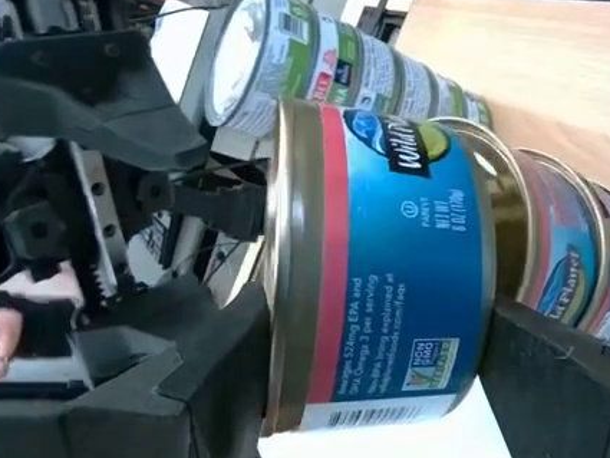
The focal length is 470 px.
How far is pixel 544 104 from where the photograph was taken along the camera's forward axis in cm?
29.9

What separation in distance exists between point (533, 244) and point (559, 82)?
0.739 ft

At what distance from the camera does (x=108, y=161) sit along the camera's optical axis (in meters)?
0.20

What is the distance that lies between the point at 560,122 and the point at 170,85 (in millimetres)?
977

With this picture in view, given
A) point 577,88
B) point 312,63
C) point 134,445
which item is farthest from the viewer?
point 577,88

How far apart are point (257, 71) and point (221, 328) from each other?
18.4cm

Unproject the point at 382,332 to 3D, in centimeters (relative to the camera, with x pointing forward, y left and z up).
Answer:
(8.4, -1.4, -1.9)

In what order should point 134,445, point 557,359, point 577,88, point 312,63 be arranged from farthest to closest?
point 577,88 → point 312,63 → point 557,359 → point 134,445

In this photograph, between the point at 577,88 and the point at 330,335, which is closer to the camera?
the point at 330,335

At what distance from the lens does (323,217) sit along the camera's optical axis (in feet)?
0.28

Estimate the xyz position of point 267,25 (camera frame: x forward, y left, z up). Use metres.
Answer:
(0.238, 0.019, 0.104)

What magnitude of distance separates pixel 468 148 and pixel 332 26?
0.19 meters

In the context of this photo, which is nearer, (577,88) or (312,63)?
(312,63)

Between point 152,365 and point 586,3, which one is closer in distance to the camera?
point 152,365

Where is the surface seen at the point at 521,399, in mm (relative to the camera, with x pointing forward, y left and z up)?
(80, -38, -30)

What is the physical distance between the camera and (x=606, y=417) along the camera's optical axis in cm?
5.9

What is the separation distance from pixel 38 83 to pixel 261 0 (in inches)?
5.27

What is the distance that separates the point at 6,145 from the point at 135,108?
3.02 inches

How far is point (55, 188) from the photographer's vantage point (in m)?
0.19

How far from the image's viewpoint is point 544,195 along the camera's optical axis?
0.13 metres

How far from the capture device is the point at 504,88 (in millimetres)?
329

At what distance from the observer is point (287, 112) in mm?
95

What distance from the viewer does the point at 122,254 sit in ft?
0.70
